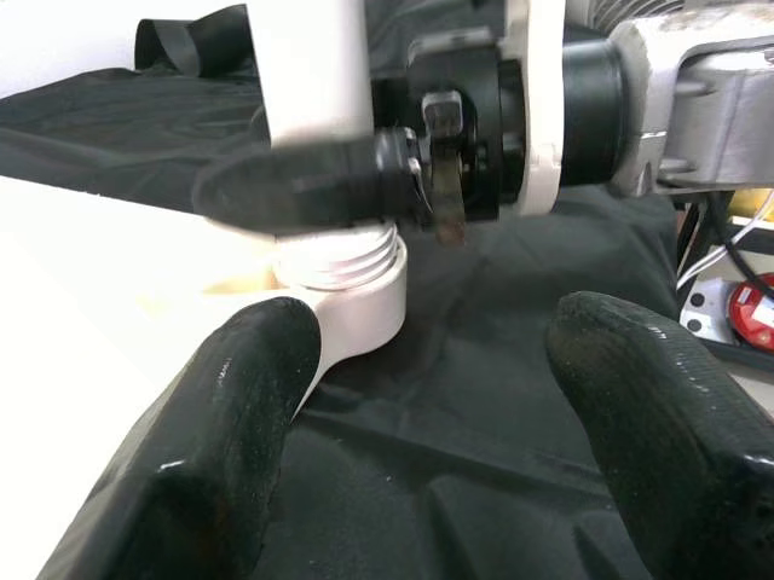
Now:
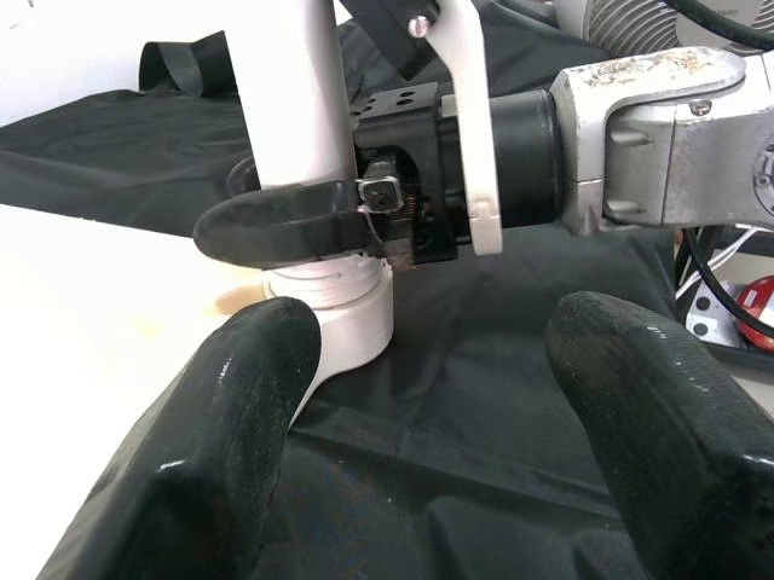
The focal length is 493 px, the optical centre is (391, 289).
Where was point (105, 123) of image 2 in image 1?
[101, 101]
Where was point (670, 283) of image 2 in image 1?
[672, 271]
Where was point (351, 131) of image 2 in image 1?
moved
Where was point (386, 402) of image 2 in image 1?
[386, 383]
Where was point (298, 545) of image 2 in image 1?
[296, 522]
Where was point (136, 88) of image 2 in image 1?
[131, 67]
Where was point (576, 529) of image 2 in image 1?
[576, 510]
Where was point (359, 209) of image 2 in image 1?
moved
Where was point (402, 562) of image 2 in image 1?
[401, 540]
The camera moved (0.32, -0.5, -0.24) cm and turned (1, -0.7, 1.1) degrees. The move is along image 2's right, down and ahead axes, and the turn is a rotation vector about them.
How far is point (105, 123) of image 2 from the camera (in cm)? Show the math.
In image 1: (101, 101)
Lens distortion: small
Without the rotation = (101, 101) rotated by (-1, 0.7, -1.1) degrees = (107, 118)
Parallax in y = 118 - 123 = -5 px, too small to triangulate
Depth ≈ 47.1 cm
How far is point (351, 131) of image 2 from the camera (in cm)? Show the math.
In image 1: it moved, so can't triangulate
Depth ≈ 15.6 cm
